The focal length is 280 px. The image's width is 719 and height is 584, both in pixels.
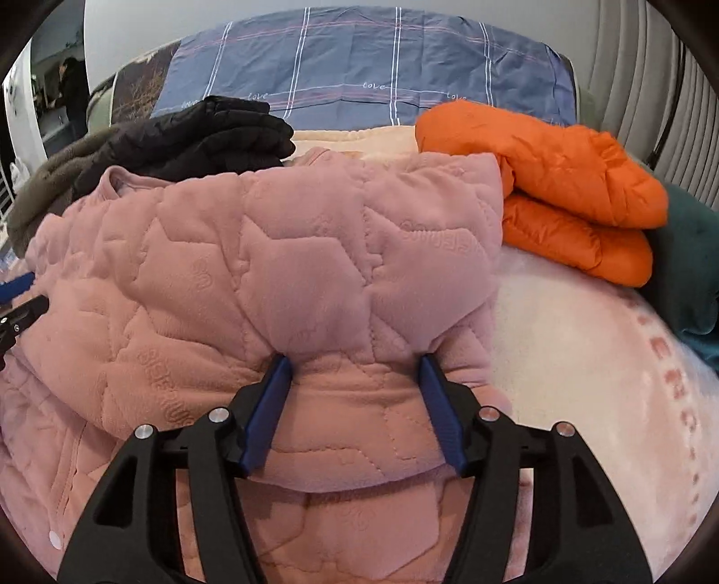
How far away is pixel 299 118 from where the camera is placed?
26.49 inches

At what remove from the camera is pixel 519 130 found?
0.481ft

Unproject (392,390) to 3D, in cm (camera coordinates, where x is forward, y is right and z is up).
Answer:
(9.7, 1.3, -3.6)

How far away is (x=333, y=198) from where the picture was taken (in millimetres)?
105

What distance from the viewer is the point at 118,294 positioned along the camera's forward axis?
0.095 meters

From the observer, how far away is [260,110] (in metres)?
0.322

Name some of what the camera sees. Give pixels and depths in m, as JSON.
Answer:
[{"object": "folded orange padded jacket", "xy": [562, 189], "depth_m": 0.139}]

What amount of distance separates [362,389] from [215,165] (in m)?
0.274

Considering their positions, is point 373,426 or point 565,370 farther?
point 565,370

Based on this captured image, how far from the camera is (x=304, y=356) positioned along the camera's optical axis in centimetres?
10.2

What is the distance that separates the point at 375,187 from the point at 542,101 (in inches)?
39.24

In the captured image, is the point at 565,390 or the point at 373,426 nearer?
the point at 373,426

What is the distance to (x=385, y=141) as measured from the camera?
0.436m

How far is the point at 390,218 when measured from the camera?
0.343 ft

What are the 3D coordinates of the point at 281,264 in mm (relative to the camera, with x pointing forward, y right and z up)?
(99, -27, 10)

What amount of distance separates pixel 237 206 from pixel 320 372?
78mm

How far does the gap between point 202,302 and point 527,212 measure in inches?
7.88
